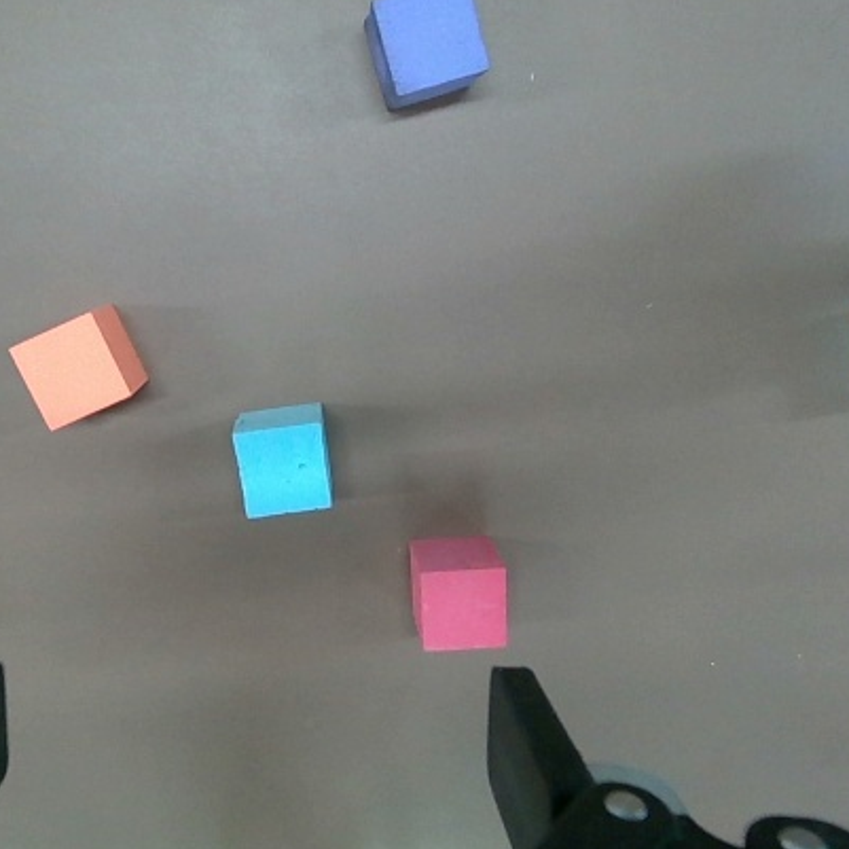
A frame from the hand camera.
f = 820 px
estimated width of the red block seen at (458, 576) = 6.3 cm.
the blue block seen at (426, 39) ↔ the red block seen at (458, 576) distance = 34.6 cm.
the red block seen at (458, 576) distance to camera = 55.5 cm.
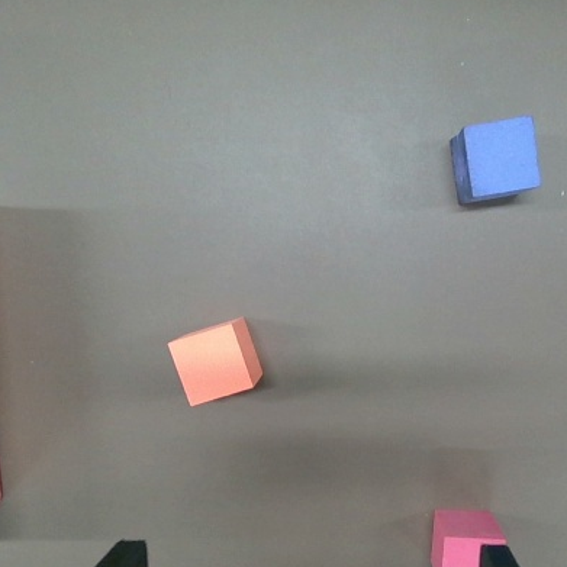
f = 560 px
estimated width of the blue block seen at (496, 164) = 6.9 cm.
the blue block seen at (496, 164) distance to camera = 47.2 cm.
